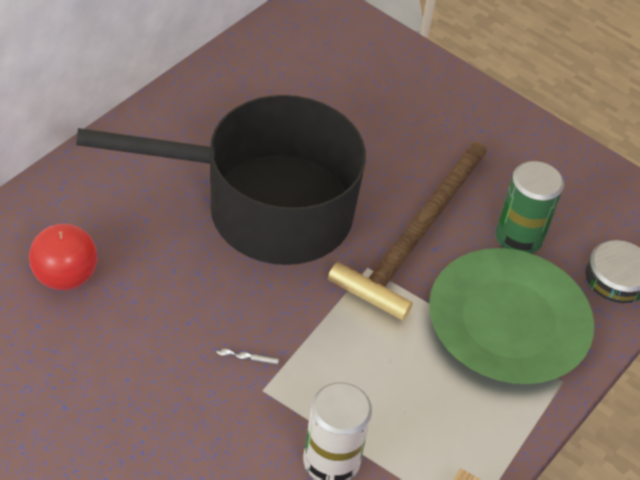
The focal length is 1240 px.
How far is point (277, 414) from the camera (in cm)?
146.4
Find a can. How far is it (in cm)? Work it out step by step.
Pixel: (615, 271)
Opposite edges: (612, 240), (612, 301)
Size in the image = 301 − 240 = 61 px
Physical size ≈ 8.4 cm
Depth = focal length × physical size / size in the image = 1240 × 8.4 / 61 = 170.8 cm
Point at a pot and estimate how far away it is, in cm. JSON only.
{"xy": [274, 171], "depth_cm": 170.3}
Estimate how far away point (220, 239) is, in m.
1.624
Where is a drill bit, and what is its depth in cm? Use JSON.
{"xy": [249, 356], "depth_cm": 150.4}
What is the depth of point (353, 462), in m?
1.379
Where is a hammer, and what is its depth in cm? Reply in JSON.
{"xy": [407, 242], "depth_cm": 161.6}
